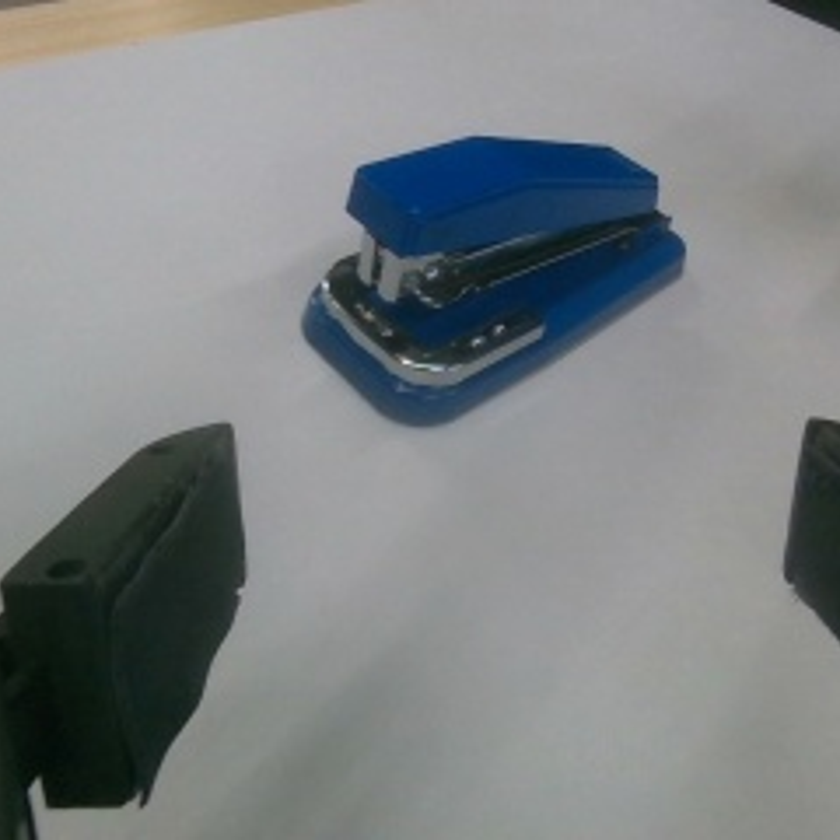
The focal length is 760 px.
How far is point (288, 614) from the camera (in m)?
0.159
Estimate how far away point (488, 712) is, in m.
0.153
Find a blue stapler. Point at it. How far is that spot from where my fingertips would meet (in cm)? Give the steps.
Where the fingertips would meet: at (506, 471), depth ≈ 11.4 cm
Blue stapler: at (453, 302), depth ≈ 20.1 cm
Forward = object depth − fingertip depth = 20.1 − 11.4 = 8.7 cm
Right of the fingertips ≈ -0.7 cm
Down from the fingertips ≈ -3.9 cm
Distance = √(forward² + right² + down²) = √(8.7² + (-0.7)² + (-3.9)²) = 9.6 cm
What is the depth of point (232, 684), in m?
0.147
